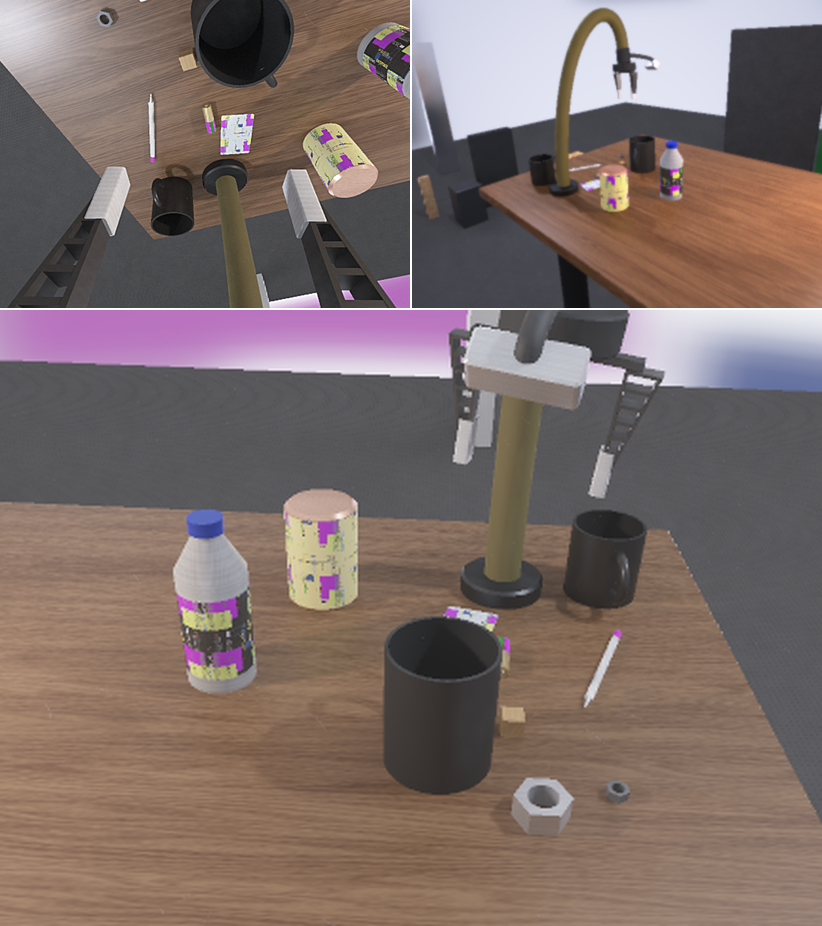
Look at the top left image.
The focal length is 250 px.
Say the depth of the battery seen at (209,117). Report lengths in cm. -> 38.0 centimetres
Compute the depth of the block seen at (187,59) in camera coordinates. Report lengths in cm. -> 31.1 centimetres
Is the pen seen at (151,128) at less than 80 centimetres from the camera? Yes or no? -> Yes
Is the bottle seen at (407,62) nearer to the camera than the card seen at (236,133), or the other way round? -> The bottle
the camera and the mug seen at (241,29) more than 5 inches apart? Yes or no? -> Yes
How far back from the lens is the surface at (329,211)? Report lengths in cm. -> 235.7 centimetres
